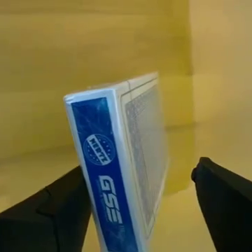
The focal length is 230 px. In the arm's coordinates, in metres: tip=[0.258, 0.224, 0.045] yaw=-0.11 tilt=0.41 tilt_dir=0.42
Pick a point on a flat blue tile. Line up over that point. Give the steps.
Flat blue tile: at (118, 176)
Going straight down, the gripper lands at: (110, 144)
Error right in the picture: about -0.022 m, ignoring height (the point only appears right of the landing spot because of the viewpoint)
Error up in the picture: about 0.008 m, ignoring height (the point only appears below the landing spot because of the viewpoint)
Picture right, in the arm's axes = (cos(yaw), sin(yaw)) = (cos(-0.11), sin(-0.11)) = (0.994, -0.110)
Picture up, in the arm's axes = (-sin(yaw), cos(yaw)) = (0.110, 0.994)
Move = error right * picture right + error up * picture up = -0.022 * (0.994, -0.110) + 0.008 * (0.110, 0.994) = (-0.021, 0.010) m
Target = tip + move = (0.258, 0.224) + (-0.021, 0.010) = (0.237, 0.234) m
Length of the move = sqrt((-0.021)^2 + 0.010^2) = 0.023 m
Lined up before moving (within 0.02 m)? 0.023 >= 0.02, so no
